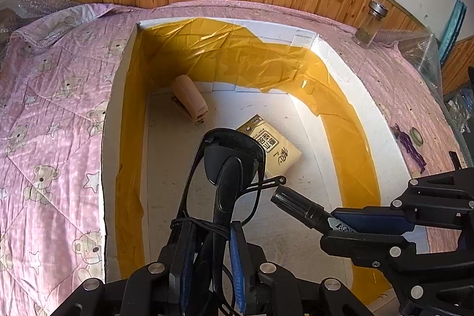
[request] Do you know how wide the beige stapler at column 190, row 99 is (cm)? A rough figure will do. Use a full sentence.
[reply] The breadth of the beige stapler at column 190, row 99 is about 3 centimeters.
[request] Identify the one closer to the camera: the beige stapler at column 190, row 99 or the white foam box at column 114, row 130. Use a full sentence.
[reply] Weighing the beige stapler at column 190, row 99 against the white foam box at column 114, row 130 for camera distance, the nearer is the white foam box.
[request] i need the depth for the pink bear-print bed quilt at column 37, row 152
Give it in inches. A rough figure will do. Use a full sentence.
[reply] The pink bear-print bed quilt at column 37, row 152 has a depth from the camera of 9 inches.
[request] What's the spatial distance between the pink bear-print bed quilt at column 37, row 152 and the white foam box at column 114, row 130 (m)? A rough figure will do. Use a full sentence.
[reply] The vector from the pink bear-print bed quilt at column 37, row 152 to the white foam box at column 114, row 130 has a length of 0.21 meters.
